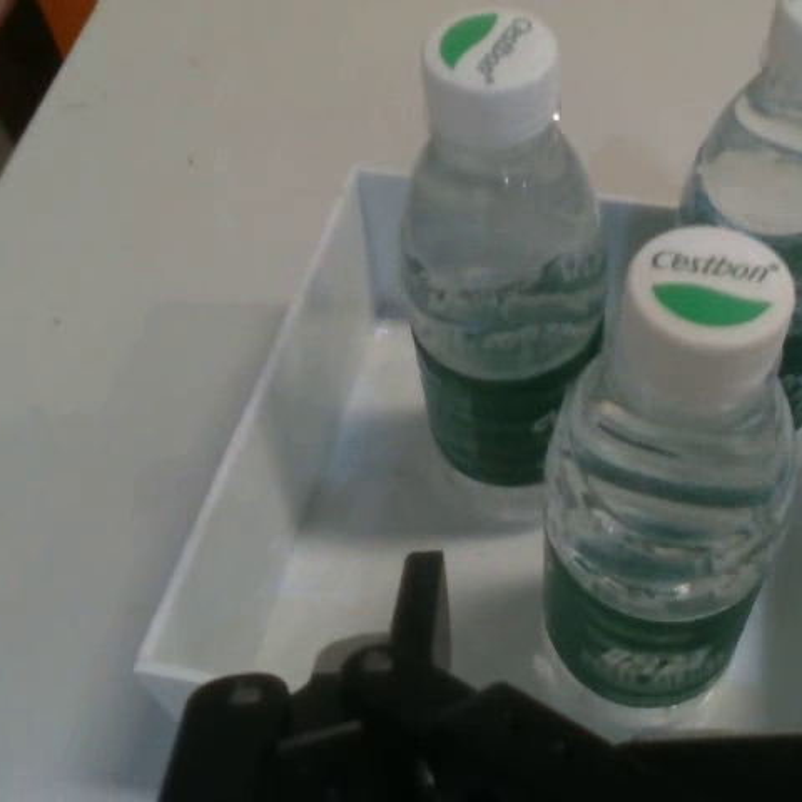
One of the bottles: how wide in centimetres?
Approximately 5.5cm.

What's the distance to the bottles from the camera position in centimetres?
That's 21.6cm.

